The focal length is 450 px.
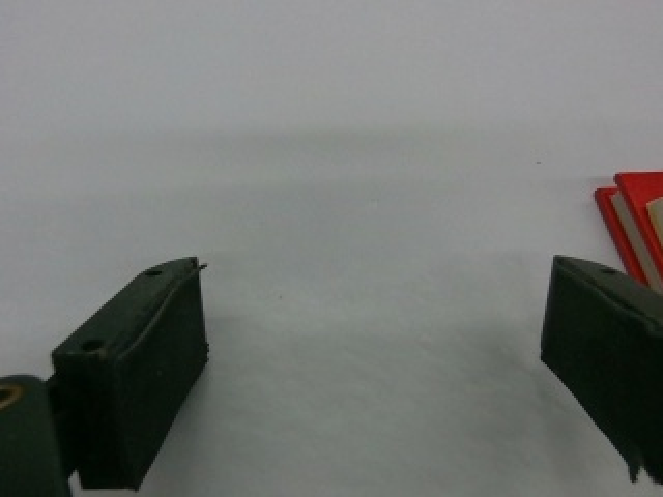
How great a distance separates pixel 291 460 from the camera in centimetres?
9.4

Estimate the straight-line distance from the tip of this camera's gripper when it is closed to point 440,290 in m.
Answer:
0.016

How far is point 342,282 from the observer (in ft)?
0.373

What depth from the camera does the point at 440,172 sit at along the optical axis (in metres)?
0.132

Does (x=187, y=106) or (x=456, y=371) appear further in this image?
(x=187, y=106)

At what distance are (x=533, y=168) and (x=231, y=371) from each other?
0.104 meters

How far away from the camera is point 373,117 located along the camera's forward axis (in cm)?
14.0

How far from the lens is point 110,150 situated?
0.421 ft

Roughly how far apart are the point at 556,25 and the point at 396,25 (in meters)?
0.062

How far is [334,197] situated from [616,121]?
100mm

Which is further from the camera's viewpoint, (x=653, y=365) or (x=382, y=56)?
(x=382, y=56)

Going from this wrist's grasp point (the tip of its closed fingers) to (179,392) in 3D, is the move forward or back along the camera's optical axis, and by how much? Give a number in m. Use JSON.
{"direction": "back", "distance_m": 0.035}

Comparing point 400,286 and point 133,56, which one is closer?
point 400,286

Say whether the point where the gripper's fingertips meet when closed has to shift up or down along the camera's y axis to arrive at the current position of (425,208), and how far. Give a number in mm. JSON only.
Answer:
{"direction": "up", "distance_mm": 19}

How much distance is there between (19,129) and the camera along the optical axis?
13.0 centimetres

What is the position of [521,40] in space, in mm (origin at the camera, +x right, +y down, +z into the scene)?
(69, -76, 163)

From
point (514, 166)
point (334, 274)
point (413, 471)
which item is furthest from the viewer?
point (514, 166)

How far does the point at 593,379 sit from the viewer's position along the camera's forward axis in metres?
0.076

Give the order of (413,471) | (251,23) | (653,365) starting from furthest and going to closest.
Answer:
1. (251,23)
2. (413,471)
3. (653,365)

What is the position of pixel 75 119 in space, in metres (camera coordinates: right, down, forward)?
(-0.075, -0.038, 0.133)

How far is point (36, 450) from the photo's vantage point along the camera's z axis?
0.047 metres

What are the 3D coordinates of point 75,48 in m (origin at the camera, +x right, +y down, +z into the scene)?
(-0.083, -0.065, 0.146)

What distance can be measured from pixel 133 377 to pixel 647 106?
17.5 centimetres

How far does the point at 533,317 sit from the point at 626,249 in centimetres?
3.4

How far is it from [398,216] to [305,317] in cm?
3.9

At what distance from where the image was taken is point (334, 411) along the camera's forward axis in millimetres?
99

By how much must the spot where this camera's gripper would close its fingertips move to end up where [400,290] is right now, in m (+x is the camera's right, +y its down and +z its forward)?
(0.006, 0.003, 0.000)
